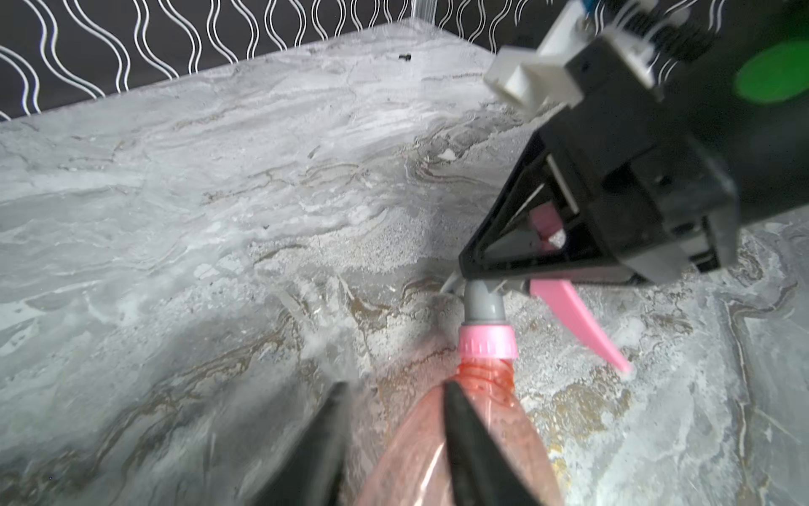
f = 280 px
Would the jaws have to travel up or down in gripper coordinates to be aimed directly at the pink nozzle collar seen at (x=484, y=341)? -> down
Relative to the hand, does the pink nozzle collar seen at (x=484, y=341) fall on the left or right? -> right
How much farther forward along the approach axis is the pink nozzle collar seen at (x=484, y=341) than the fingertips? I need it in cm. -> 4.7
